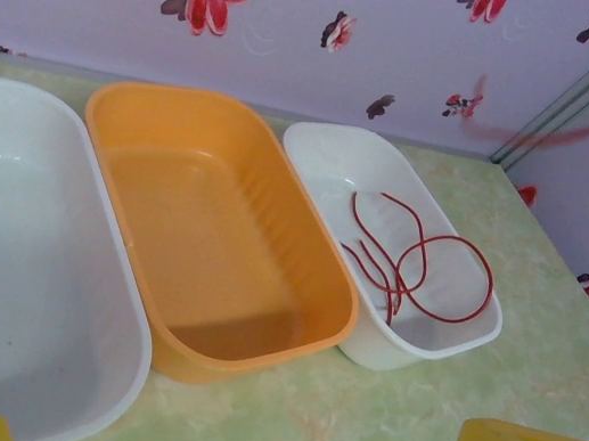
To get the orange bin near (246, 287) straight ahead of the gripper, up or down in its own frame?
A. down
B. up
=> A. down
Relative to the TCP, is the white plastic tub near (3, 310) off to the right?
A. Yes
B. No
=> B. No
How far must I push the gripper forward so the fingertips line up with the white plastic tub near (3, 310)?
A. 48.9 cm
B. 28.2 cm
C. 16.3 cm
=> C. 16.3 cm
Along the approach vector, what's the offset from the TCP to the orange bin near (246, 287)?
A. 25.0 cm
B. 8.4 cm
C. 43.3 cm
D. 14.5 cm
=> A. 25.0 cm
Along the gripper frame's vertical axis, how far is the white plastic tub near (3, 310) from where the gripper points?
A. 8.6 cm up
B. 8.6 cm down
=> B. 8.6 cm down
